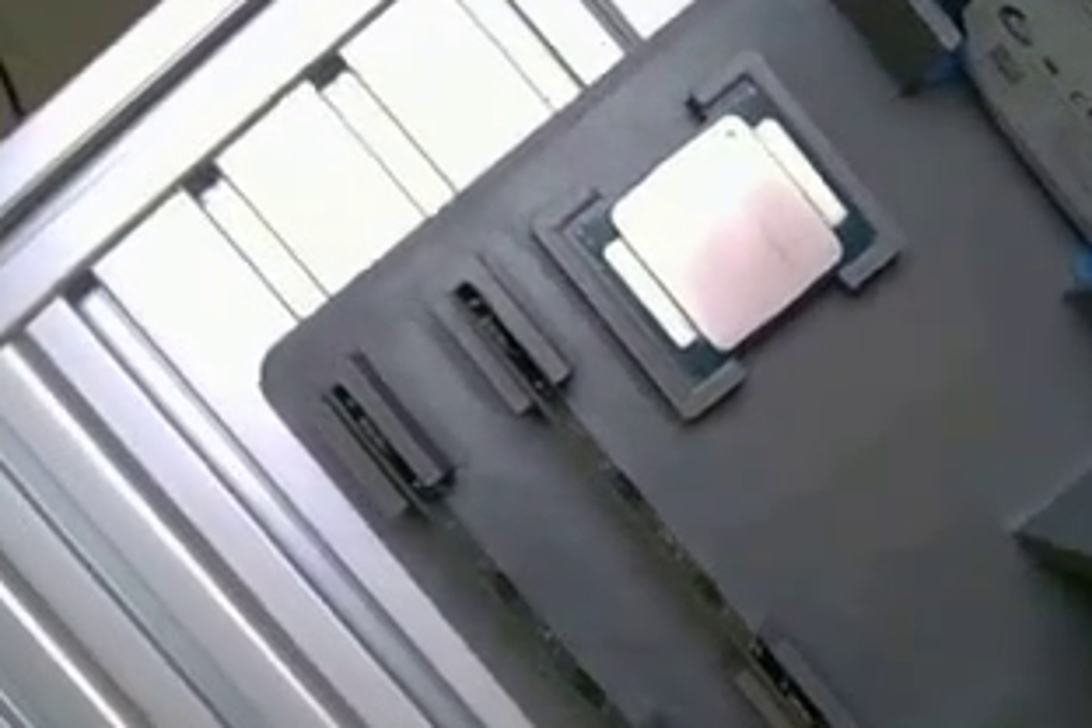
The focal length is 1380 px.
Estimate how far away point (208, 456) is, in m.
0.336
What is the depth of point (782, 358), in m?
0.322
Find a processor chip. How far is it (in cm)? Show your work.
Pixel: (726, 229)
Opposite edges: (645, 303), (808, 165)
Span in pixels = sqrt((808 - 645)**2 + (303 - 165)**2) = 214 px
Physical span ~ 4.8 cm
Depth = focal length * physical span / span in pixels = 1380 * 4.8 / 214 = 31.0 cm
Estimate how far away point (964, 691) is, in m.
0.325
